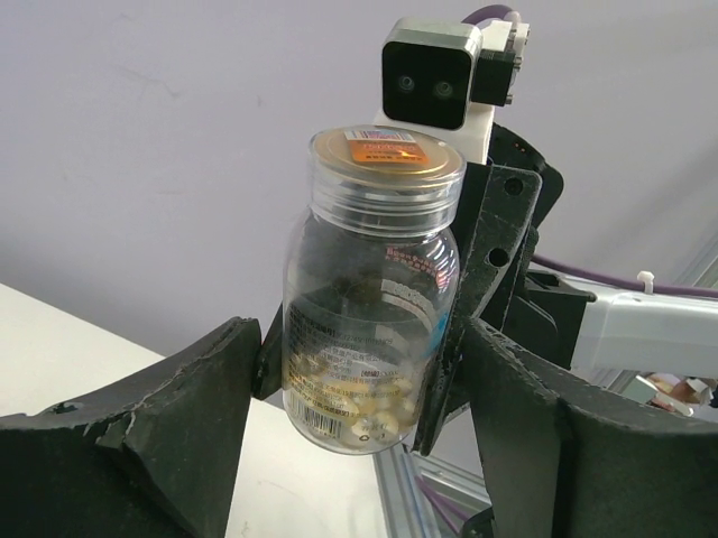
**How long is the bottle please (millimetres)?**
Approximately 99 mm.

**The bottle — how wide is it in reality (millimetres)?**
I'd say 48 mm.

